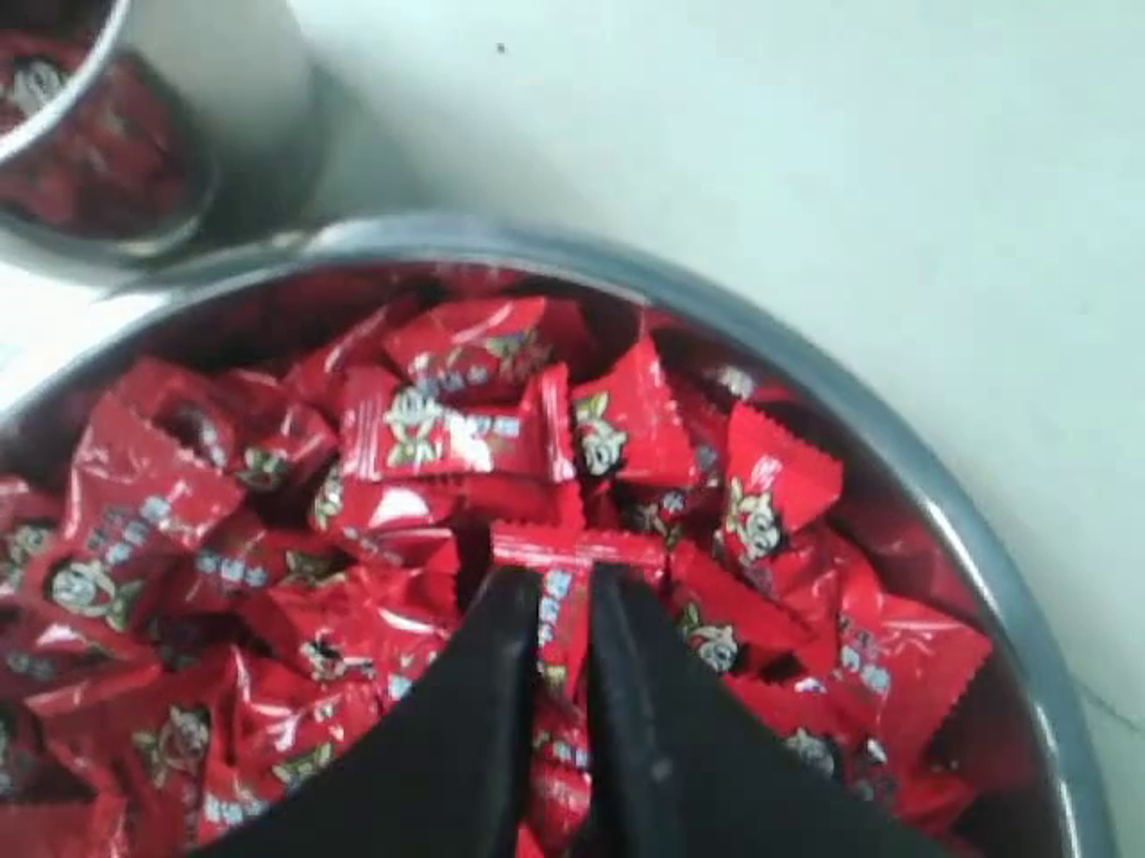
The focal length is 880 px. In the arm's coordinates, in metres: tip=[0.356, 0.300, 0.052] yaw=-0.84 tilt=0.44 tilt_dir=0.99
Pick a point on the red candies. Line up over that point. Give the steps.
Red candies: pixel (457, 431)
Spot straight below the gripper: (584, 588)
Error right in the picture ≈ -0.024 m
Error up in the picture ≈ 0.027 m
Picture right, in the arm's axes = (cos(yaw), sin(yaw)) = (cos(-0.84), sin(-0.84)) = (0.667, -0.745)
Picture up, in the arm's axes = (-sin(yaw), cos(yaw)) = (0.745, 0.667)
Move = error right · picture right + error up · picture up = -0.024 · (0.667, -0.745) + 0.027 · (0.745, 0.667) = (0.004, 0.036) m
New position = tip + move = (0.356, 0.300) + (0.004, 0.036) = (0.360, 0.336) m
Distance to move = √(0.004² + 0.036²) = 0.036 m
Lined up before moving (within 0.02 m)? 0.036 ≥ 0.02, so no
